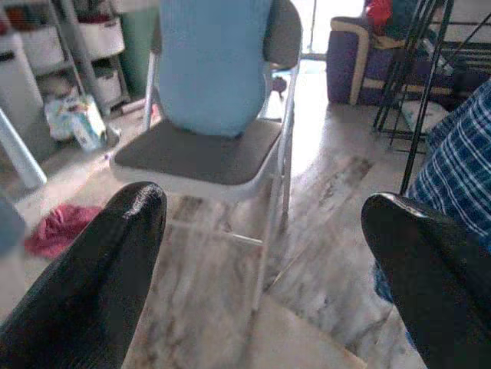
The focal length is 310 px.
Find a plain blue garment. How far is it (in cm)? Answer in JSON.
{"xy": [212, 88], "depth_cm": 76.6}
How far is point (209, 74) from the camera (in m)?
0.758
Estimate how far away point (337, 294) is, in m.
0.882
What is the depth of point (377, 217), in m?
0.094
